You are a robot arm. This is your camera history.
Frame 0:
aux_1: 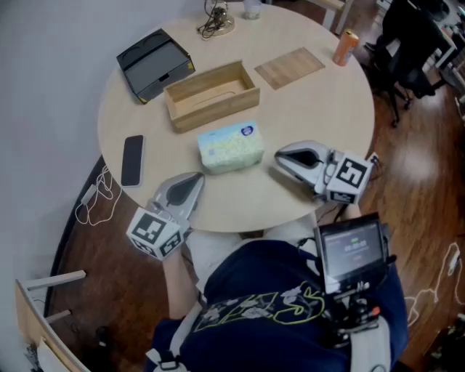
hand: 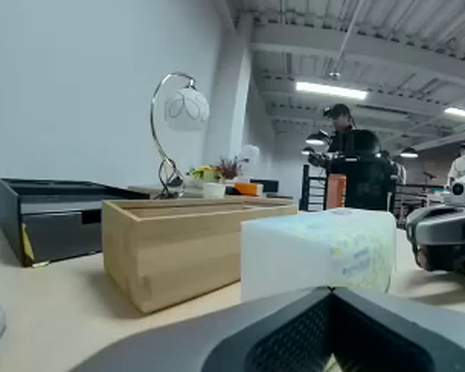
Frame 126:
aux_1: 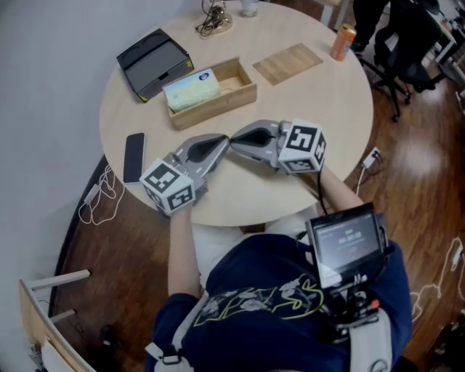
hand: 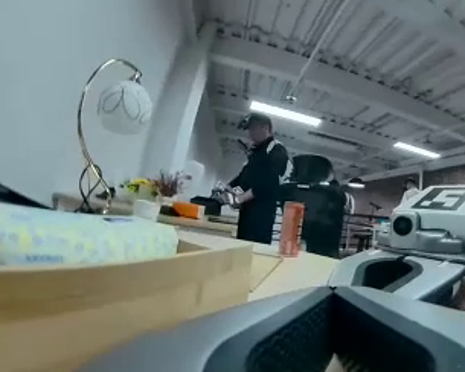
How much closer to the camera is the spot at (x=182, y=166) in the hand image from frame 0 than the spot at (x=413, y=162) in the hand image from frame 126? 1.35 m
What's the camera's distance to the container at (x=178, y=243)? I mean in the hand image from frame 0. 0.23 m
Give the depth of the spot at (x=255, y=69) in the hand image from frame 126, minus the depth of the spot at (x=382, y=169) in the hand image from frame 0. 1.63 m
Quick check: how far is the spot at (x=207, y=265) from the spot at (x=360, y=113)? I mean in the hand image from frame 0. 4.43 m
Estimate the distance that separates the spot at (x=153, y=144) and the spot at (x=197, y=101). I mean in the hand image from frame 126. 0.76 m
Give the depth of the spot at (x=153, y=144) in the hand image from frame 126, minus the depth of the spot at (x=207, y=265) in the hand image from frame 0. 2.21 m
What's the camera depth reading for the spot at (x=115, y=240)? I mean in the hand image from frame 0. 0.25 m
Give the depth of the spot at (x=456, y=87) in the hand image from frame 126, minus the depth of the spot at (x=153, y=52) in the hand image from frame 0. 0.46 m
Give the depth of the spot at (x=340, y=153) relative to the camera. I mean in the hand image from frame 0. 1.43 m
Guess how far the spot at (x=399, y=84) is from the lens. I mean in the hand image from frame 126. 2.52 m
